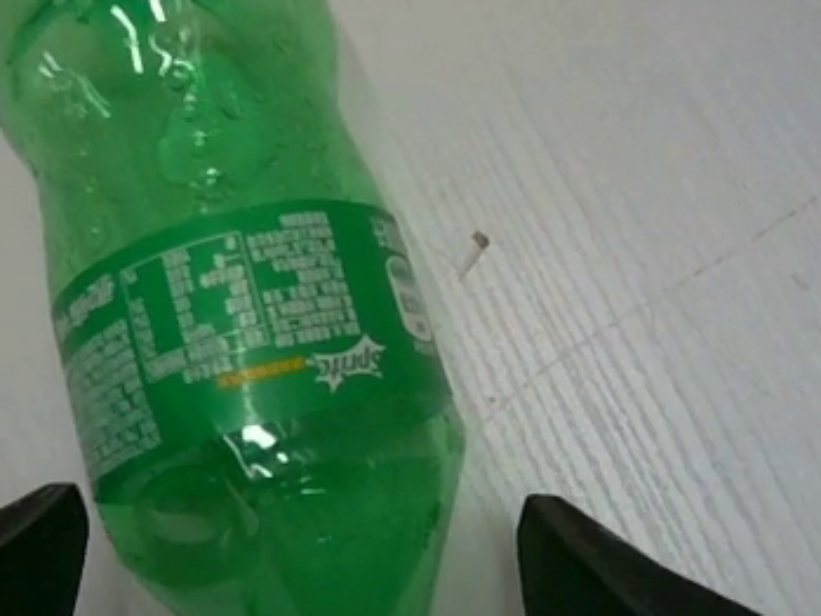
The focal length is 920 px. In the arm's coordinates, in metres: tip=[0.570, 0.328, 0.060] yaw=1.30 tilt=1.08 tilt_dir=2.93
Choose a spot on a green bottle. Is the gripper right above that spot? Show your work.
Green bottle: pixel (262, 407)
Where the gripper would land: (300, 518)
Gap right in the picture ≈ -0.002 m
Gap up in the picture ≈ 0.014 m
Picture right, in the arm's axes = (cos(yaw), sin(yaw)) = (cos(1.30), sin(1.30)) = (0.267, 0.964)
Picture up, in the arm's axes = (-sin(yaw), cos(yaw)) = (-0.964, 0.267)
Move = gap right * picture right + gap up * picture up = -0.002 * (0.267, 0.964) + 0.014 * (-0.964, 0.267) = (-0.014, 0.002) m
Goal = tip + move = (0.570, 0.328) + (-0.014, 0.002) = (0.556, 0.330) m
Length of the move = sqrt((-0.014)^2 + 0.002^2) = 0.014 m
Lined up (within 0.02 m)? 0.014 < 0.02, so yes
